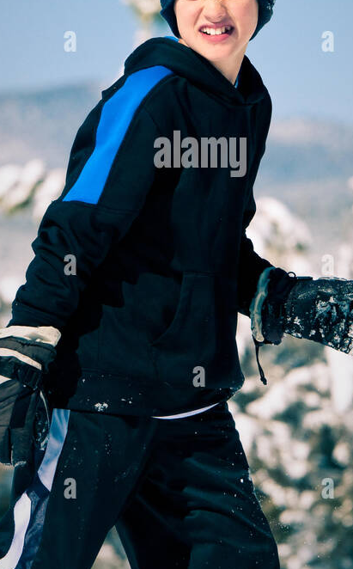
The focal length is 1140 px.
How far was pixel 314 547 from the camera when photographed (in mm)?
7049

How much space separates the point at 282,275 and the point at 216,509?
1.79 ft

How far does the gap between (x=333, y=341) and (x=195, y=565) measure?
531 millimetres

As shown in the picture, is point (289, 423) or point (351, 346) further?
point (289, 423)

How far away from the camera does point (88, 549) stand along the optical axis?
206 centimetres

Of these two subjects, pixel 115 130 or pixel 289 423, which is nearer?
pixel 115 130

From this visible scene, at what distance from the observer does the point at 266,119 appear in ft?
7.92

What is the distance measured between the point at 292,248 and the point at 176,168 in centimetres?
467

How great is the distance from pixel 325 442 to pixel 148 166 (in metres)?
5.08

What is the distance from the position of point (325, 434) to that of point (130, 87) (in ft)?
16.5

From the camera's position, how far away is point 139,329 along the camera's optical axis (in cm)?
212

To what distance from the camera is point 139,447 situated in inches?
83.7

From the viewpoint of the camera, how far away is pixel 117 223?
6.64 ft

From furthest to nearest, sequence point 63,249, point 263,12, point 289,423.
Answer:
point 289,423, point 263,12, point 63,249

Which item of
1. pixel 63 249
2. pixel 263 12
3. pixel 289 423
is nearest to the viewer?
pixel 63 249

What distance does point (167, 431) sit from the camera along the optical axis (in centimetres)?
218

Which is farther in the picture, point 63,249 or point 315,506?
point 315,506

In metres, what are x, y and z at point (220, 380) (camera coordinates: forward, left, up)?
(2.19, -0.08, -0.18)

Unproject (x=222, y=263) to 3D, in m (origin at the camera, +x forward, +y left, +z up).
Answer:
(2.23, -0.09, 0.04)

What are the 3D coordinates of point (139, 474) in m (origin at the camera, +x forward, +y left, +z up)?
(2.14, 0.07, -0.35)

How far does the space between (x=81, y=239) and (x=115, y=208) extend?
9 cm

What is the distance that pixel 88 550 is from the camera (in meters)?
2.06

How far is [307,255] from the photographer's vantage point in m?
6.79
